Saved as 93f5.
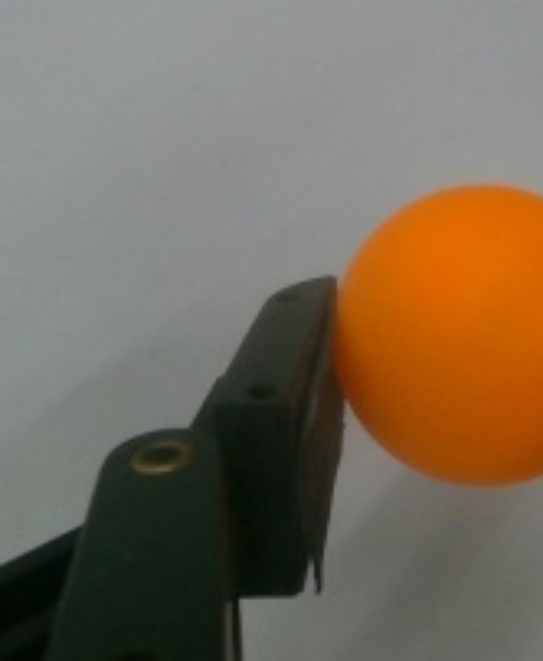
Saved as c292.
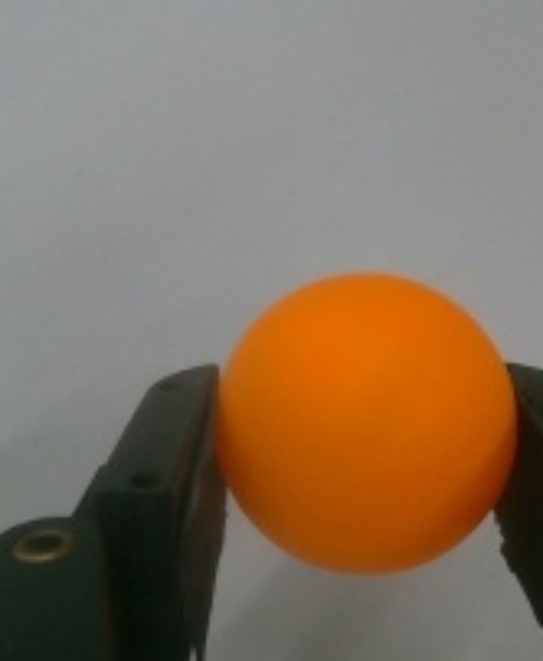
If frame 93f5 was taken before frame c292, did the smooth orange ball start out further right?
yes
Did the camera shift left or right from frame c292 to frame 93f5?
left
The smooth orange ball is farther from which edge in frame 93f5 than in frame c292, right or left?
left
